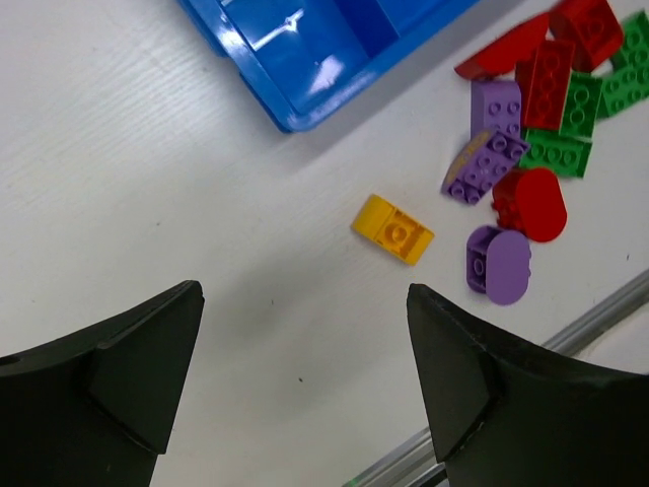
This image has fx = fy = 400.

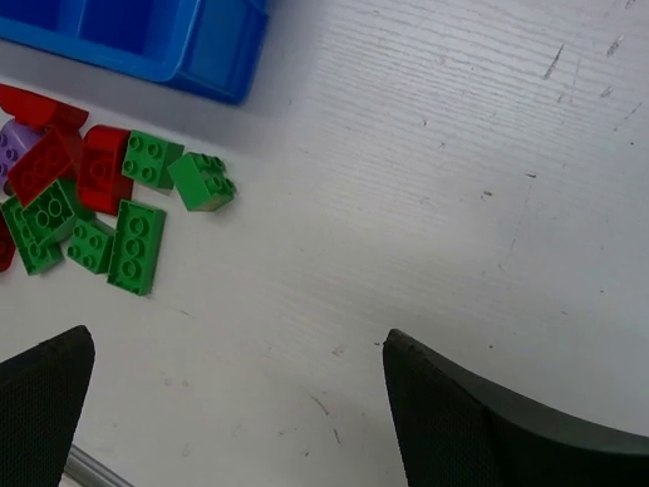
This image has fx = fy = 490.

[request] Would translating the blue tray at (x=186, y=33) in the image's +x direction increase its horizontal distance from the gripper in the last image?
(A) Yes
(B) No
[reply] B
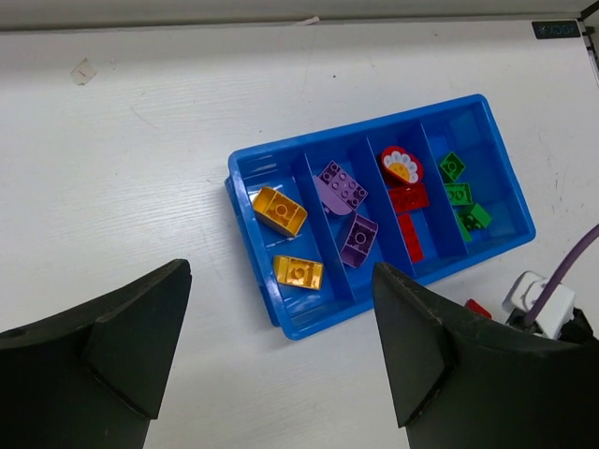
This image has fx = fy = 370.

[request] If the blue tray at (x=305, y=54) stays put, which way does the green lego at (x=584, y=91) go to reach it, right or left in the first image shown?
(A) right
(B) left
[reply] B
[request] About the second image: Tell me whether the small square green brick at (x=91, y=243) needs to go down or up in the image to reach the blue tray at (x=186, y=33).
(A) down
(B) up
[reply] B
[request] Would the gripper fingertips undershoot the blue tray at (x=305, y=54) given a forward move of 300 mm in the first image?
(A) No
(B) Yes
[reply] A
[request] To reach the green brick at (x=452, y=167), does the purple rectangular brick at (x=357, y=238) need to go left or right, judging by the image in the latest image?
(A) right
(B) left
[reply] A
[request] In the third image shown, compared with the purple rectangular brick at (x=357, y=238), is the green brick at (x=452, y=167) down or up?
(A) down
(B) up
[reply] B
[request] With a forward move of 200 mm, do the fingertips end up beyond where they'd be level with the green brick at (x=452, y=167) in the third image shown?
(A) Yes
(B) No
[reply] B
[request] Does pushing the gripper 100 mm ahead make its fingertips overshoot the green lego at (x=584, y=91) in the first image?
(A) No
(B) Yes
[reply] A
